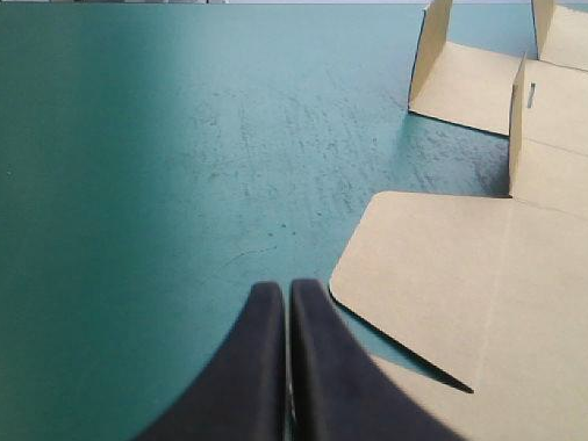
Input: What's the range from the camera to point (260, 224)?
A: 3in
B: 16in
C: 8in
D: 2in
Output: B
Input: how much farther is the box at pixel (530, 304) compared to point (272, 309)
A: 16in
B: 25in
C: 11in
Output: C
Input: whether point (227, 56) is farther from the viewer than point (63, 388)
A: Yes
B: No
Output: A
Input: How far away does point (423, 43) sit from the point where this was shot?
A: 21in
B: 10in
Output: A
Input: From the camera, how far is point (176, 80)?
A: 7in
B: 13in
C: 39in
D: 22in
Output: D
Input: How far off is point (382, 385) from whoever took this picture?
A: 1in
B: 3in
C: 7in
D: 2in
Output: B
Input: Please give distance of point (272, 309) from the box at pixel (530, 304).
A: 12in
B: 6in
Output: A
